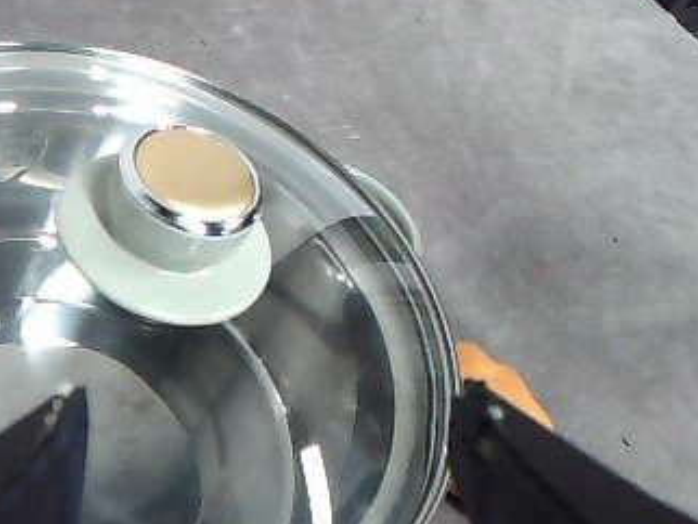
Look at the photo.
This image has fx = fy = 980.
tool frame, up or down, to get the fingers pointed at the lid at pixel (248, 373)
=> It's down in the gripper's frame.
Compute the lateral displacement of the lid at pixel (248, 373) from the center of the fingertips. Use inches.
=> 0.4 inches left, more or less.
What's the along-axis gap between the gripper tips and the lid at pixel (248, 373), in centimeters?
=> I'd say 26.6 centimeters.
